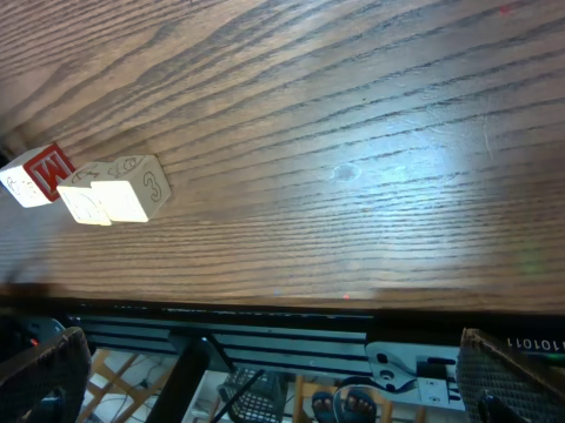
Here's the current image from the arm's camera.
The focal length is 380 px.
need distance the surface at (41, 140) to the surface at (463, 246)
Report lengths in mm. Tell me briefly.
From the surface at (41, 140) to the surface at (463, 246) it is 274 mm.
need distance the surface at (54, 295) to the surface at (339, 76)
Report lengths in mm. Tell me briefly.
From the surface at (54, 295) to the surface at (339, 76) it is 387 mm.
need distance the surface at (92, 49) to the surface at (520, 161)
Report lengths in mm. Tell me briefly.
From the surface at (92, 49) to the surface at (520, 161) it is 217 mm.
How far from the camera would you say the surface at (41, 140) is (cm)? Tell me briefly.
Relative to the camera, the surface at (41, 140) sits at a depth of 25.4 cm.
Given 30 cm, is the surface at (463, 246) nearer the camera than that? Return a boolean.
true
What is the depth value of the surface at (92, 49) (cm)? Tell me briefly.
From the viewpoint of this photo, the surface at (92, 49) is 19.8 cm away.
